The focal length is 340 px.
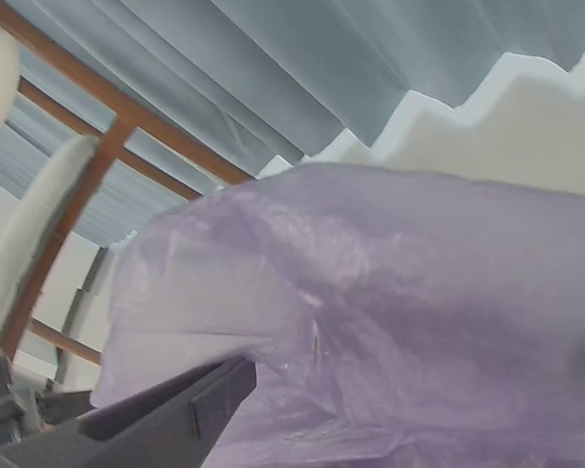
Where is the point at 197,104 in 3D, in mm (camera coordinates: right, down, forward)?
(-238, -295, 814)

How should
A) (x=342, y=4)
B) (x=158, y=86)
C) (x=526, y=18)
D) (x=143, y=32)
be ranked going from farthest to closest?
(x=158, y=86)
(x=143, y=32)
(x=342, y=4)
(x=526, y=18)

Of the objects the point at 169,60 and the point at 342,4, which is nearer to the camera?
the point at 342,4

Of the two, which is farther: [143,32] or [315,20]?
[143,32]

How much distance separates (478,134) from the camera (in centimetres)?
45.3

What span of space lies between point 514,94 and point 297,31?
355 millimetres

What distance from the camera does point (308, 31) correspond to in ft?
1.628

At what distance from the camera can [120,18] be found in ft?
1.934

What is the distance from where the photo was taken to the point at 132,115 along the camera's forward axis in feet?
1.445

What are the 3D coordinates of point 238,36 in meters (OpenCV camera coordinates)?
(-0.116, -0.346, 0.585)

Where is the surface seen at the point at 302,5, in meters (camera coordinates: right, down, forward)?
(-0.005, -0.345, 0.475)

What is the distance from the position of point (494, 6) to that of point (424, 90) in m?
0.191

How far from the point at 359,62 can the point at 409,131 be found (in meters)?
0.156

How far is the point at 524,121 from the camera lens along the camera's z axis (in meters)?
0.388

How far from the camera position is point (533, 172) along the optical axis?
35.3cm

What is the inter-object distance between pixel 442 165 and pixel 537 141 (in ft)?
0.504

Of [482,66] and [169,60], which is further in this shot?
[169,60]

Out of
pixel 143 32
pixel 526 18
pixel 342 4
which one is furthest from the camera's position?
pixel 143 32

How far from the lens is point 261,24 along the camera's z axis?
1.573ft

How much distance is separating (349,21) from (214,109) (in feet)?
1.399

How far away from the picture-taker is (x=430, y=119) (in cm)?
55.8

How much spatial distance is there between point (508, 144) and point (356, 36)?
1.018ft

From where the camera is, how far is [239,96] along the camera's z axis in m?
0.687
